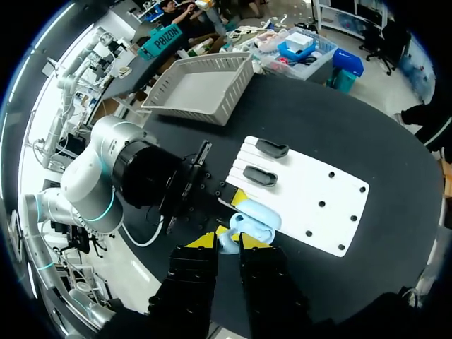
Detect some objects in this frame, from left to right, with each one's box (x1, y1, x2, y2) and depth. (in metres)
- gray plastic basket: [142, 52, 254, 126], 0.426 m
- white plastic board: [226, 136, 369, 257], 0.240 m
- black oval handle: [243, 165, 278, 187], 0.271 m
- clear plastic bin: [250, 27, 338, 80], 0.460 m
- black oval handle: [256, 138, 290, 159], 0.269 m

